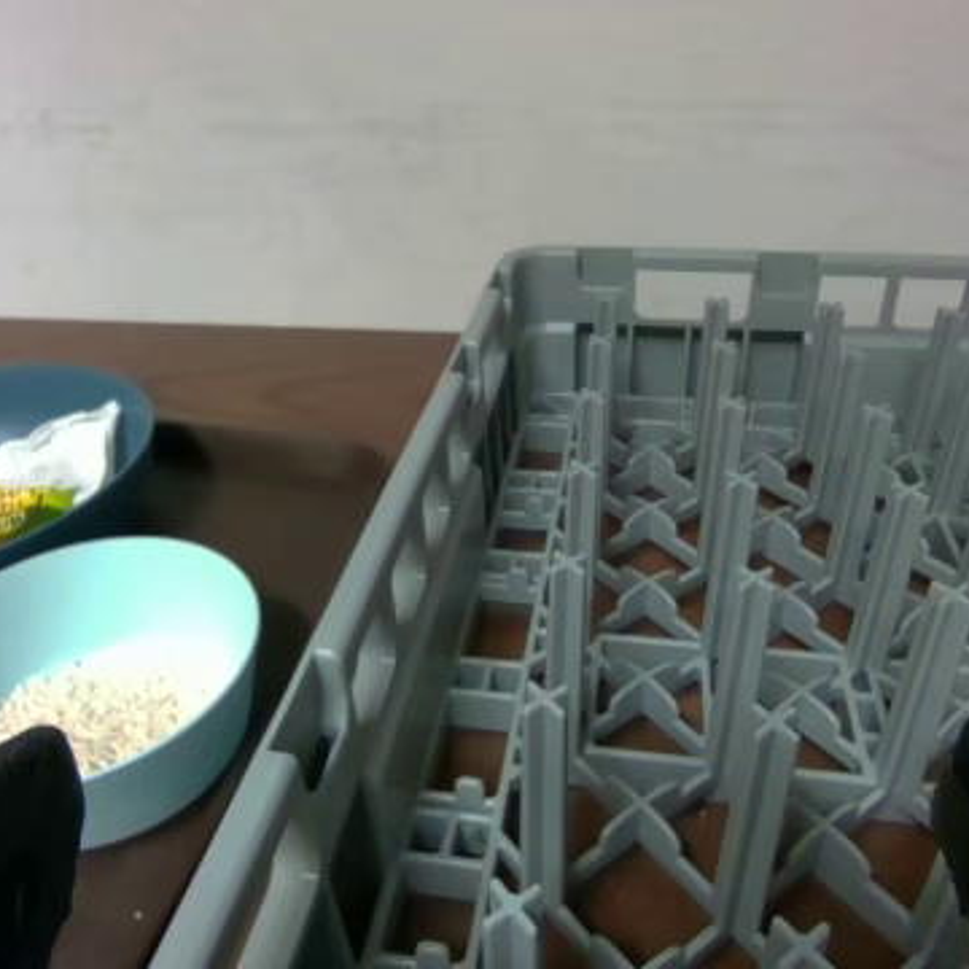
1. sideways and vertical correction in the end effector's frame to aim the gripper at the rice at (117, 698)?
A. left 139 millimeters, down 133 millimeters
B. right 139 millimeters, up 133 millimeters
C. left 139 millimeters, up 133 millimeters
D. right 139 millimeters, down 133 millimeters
A
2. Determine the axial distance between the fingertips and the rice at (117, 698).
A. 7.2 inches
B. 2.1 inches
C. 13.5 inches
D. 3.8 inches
A
